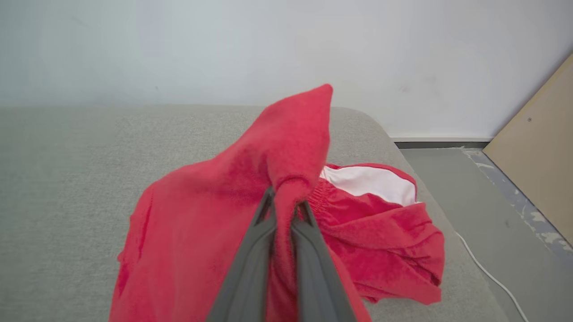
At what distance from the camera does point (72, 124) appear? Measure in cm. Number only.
32.7
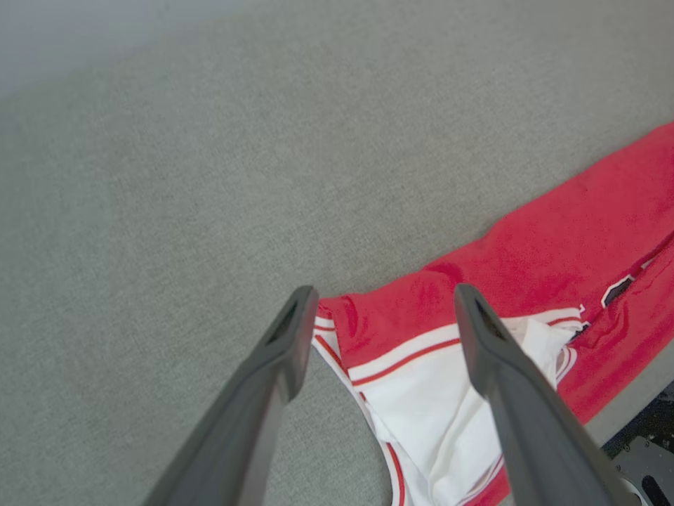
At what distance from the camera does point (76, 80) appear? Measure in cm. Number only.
28.9
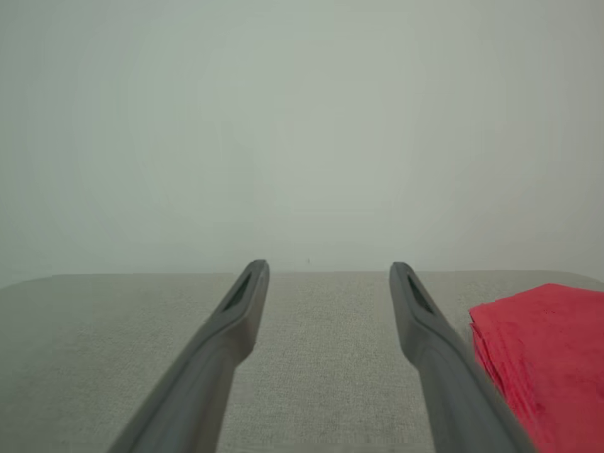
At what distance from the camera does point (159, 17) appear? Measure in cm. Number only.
39.1
